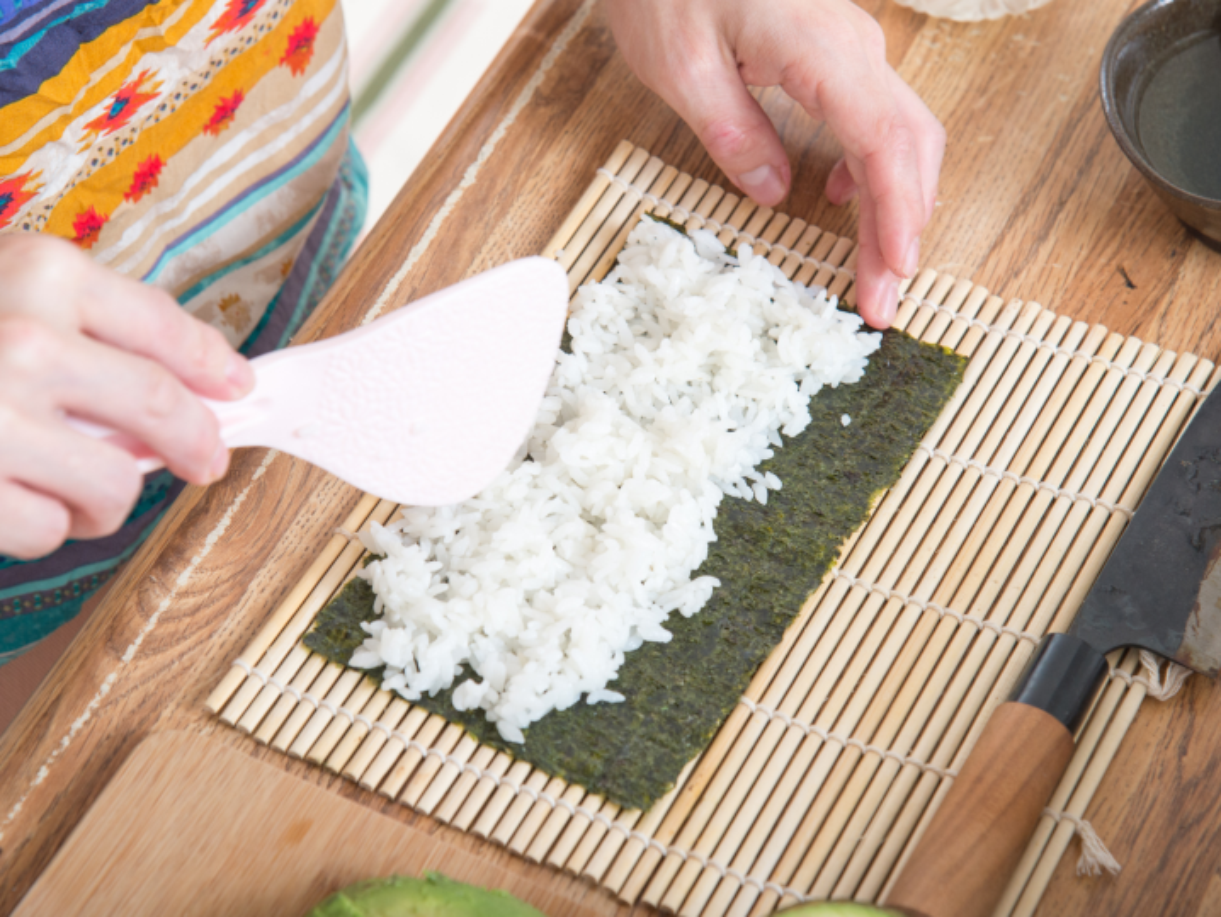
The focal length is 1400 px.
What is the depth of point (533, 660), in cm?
45.1
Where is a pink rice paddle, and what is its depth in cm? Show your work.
Position in the image: (410, 388)
Edge pixels: (145, 470), (560, 337)
Apparent size = √((560 − 145)² + (470 − 337)²) = 436 px
Real size ≈ 13.3 cm
Depth = focal length × real size ÷ apparent size = 1400 × 13.3 ÷ 436 = 42.7 cm
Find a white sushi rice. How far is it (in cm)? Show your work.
Position in the image: (611, 485)
Edge pixels: (412, 700), (784, 281)
Apparent size = √((784 − 412)² + (700 − 281)²) = 560 px
Real size ≈ 19.0 cm
Depth = focal length × real size ÷ apparent size = 1400 × 19.0 ÷ 560 = 47.5 cm
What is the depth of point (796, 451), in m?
0.502
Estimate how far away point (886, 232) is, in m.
0.503
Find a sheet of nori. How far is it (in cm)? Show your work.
Position in the image: (743, 598)
Edge pixels: (514, 756), (963, 368)
Apparent size = √((963 − 514)² + (756 − 368)²) = 593 px
Real size ≈ 20.2 cm
Depth = focal length × real size ÷ apparent size = 1400 × 20.2 ÷ 593 = 47.7 cm
